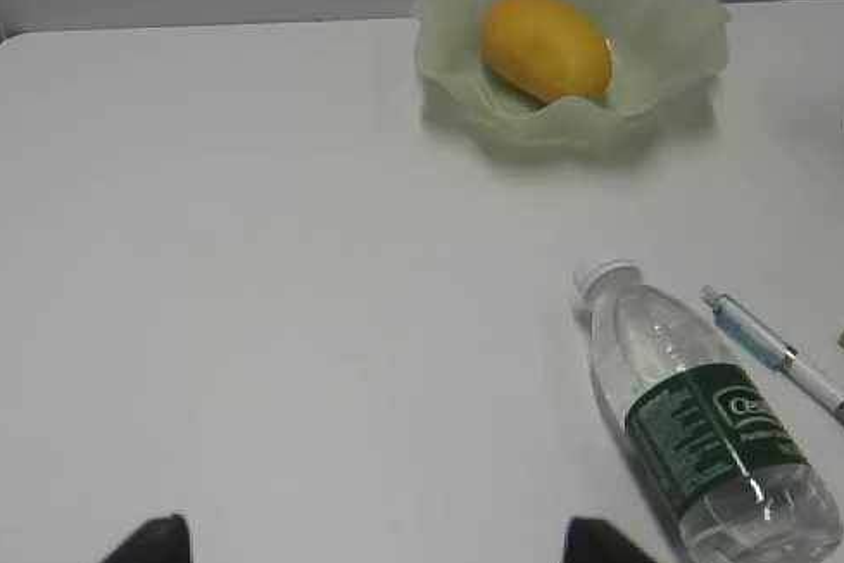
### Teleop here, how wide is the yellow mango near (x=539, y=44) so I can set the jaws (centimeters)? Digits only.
6.2

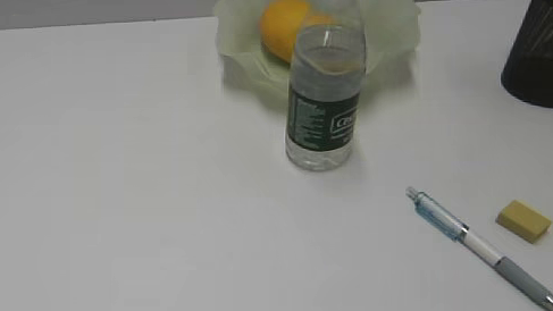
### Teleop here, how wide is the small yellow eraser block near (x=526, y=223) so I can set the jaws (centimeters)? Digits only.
2.3

